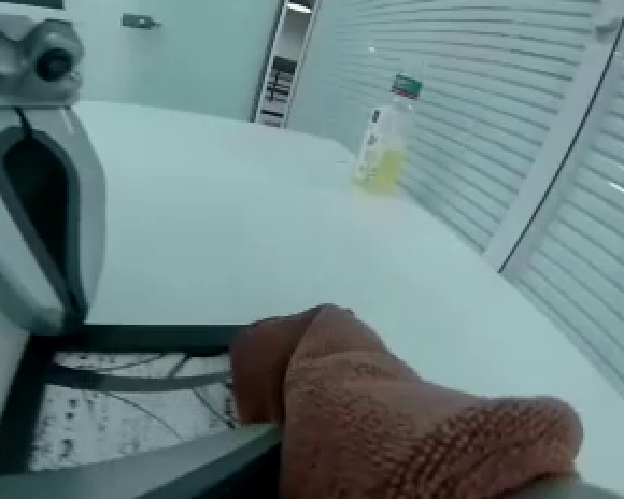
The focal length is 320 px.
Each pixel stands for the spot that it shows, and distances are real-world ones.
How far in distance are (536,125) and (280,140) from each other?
1.514ft

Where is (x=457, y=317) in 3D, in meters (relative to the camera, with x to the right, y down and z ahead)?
(0.128, 0.059, 0.267)

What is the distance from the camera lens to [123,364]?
140 millimetres

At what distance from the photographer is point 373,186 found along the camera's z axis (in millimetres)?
498

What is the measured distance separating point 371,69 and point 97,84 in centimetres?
180.0

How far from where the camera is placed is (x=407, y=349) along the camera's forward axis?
0.215 metres

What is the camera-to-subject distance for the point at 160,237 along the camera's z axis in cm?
24.8

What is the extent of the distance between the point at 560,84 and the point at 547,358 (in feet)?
1.104

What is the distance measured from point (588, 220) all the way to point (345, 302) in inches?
11.96

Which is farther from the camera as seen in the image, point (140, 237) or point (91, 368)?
point (140, 237)

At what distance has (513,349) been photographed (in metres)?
0.245

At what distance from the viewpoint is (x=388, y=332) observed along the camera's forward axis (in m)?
0.226

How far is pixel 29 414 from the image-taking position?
0.339 feet

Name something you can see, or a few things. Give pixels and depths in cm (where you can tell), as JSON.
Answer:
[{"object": "bottle", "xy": [379, 138], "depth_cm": 46.9}, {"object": "cloth", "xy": [377, 457]}]

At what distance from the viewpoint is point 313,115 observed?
41.91 inches

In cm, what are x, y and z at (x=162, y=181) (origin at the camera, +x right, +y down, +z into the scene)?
(-16.5, -7.6, 33.8)

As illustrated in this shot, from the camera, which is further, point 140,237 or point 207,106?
point 207,106

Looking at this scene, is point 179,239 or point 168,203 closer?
point 179,239
